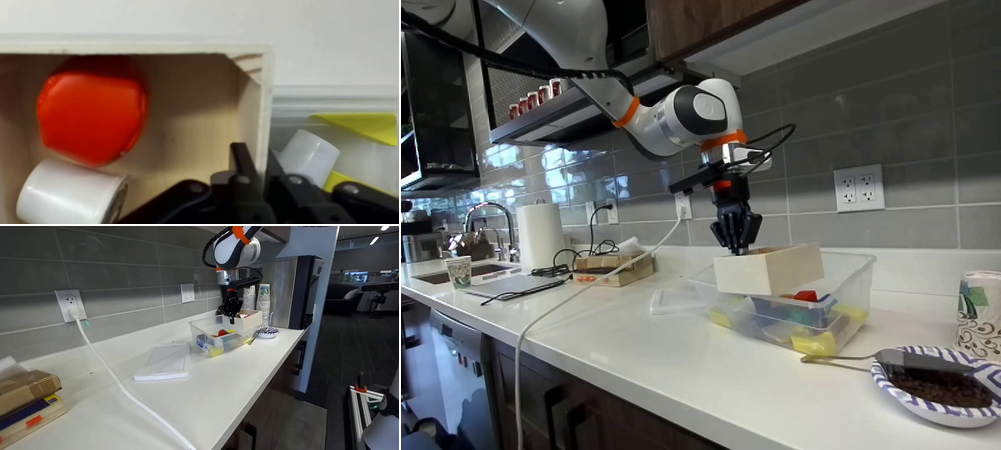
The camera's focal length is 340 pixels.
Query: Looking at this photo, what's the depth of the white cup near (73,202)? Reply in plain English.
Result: The distance from the camera to the white cup near (73,202) is 15.1cm.
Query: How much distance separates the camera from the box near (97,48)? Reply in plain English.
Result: The photo places the box near (97,48) at a depth of 11.7cm.
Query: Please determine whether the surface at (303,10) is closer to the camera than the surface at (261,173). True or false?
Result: false
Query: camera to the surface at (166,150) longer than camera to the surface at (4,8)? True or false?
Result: false
